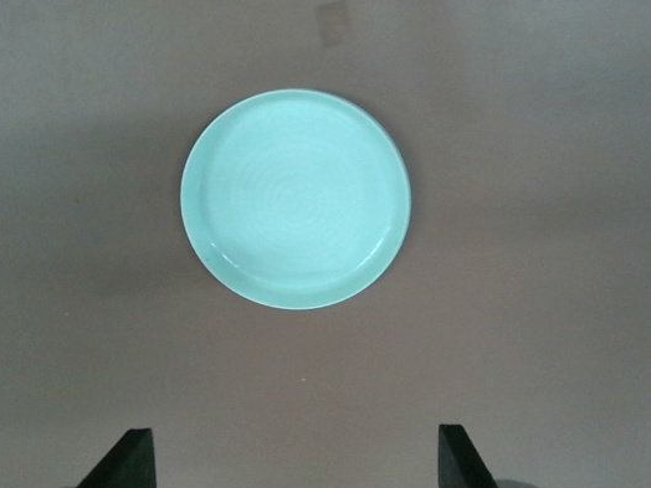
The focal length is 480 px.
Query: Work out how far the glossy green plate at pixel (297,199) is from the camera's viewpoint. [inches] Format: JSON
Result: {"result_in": 15.9}
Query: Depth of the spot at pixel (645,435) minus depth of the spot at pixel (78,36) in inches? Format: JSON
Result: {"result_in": 5.6}
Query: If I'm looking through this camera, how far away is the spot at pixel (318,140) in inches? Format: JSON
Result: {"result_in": 15.2}
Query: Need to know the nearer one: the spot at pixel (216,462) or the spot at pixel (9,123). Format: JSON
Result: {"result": "spot at pixel (9,123)"}
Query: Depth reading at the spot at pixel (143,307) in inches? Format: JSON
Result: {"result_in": 17.2}
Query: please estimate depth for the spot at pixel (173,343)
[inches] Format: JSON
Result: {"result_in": 17.8}
